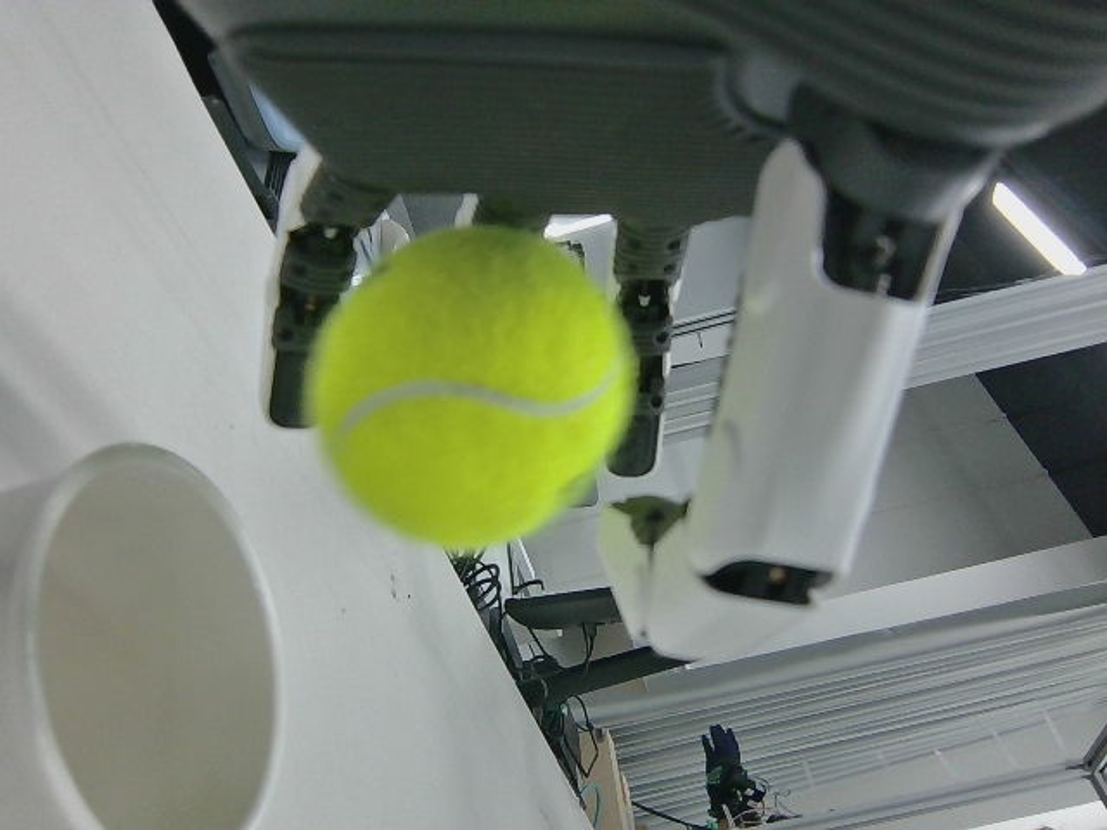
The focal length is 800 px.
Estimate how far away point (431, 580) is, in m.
0.730
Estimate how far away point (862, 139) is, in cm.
6.7
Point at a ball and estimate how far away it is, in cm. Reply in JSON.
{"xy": [469, 384], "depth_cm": 11.8}
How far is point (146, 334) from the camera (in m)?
0.354
